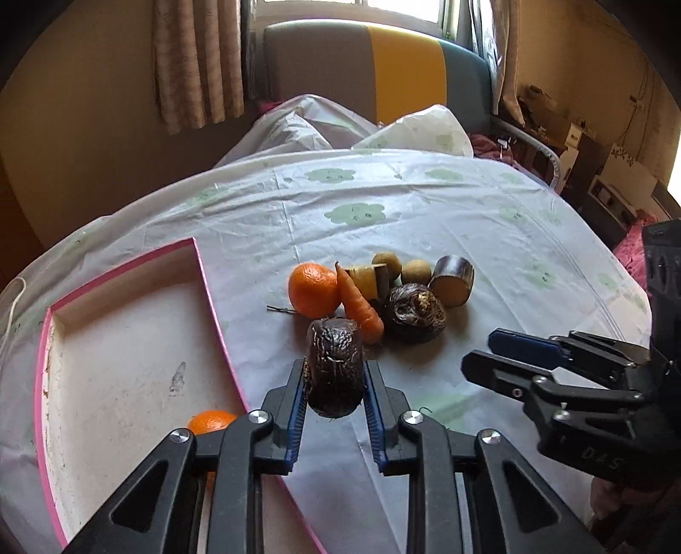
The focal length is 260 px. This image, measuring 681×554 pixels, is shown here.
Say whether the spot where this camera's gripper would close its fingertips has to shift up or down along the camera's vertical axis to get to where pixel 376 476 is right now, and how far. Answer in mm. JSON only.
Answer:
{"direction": "down", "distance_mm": 68}

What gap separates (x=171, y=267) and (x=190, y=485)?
0.198 m

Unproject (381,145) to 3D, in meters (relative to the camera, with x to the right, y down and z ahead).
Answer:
(0.103, -0.339, 0.508)

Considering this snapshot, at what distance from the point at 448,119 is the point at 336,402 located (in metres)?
0.695

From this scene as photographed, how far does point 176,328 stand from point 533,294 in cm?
33.1

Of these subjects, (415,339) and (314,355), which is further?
(415,339)

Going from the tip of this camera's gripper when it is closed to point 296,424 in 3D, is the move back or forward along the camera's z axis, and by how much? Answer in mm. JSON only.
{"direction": "back", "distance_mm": 49}

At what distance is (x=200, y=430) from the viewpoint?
0.102m

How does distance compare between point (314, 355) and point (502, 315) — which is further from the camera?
point (502, 315)

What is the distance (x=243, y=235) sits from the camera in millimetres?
245

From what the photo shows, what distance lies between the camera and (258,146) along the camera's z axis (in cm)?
55.1

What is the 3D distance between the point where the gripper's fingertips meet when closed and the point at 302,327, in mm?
62

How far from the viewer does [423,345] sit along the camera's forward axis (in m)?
0.180

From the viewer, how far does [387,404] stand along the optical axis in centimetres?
8.6

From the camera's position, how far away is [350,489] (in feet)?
0.390

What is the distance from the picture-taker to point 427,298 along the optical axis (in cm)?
17.4

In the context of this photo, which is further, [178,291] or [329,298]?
[178,291]

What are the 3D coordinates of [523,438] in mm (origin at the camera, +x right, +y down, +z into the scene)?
(133, 99, 129)

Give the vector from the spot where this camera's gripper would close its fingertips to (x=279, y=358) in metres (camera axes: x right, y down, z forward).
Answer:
(-0.037, 0.006, 0.041)

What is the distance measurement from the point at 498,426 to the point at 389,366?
9.1 centimetres

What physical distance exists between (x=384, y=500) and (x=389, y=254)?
175mm

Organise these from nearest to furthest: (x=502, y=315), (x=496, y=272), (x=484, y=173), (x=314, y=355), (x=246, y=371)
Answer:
1. (x=314, y=355)
2. (x=246, y=371)
3. (x=502, y=315)
4. (x=496, y=272)
5. (x=484, y=173)

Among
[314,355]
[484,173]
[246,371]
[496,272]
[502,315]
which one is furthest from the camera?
[484,173]

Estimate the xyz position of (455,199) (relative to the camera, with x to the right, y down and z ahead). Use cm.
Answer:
(16.2, -13.2, 30.8)

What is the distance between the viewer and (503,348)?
0.150 metres

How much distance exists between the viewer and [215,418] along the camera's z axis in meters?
0.108

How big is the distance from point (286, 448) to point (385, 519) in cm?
9.7
